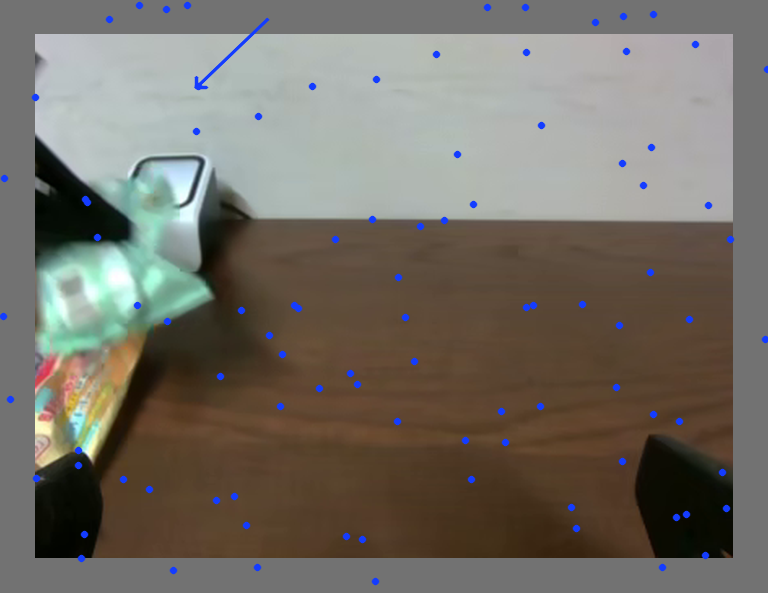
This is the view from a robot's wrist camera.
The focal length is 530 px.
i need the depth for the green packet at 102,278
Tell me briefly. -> The distance between the lens and the green packet at 102,278 is 10.7 inches.
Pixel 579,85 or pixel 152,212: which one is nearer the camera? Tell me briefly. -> Between pixel 579,85 and pixel 152,212, the lens is nearest to pixel 152,212.
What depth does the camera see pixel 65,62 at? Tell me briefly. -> The distance from the camera to pixel 65,62 is 21.2 inches.
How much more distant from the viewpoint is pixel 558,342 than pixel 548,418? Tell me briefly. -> With pixel 548,418 set to zero depth, pixel 558,342 sits at 2.8 inches.
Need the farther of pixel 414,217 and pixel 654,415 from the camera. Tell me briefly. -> Ranking pixel 414,217 and pixel 654,415 by depth, the farther comes out as pixel 414,217.
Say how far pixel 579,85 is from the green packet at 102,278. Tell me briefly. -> Pixel 579,85 and the green packet at 102,278 are 18.6 inches apart.
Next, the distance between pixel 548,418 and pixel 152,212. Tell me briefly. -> Pixel 548,418 and pixel 152,212 are 11.0 inches apart.
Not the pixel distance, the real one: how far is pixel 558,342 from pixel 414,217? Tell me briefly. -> The Euclidean distance from pixel 558,342 to pixel 414,217 measures 10.2 inches.
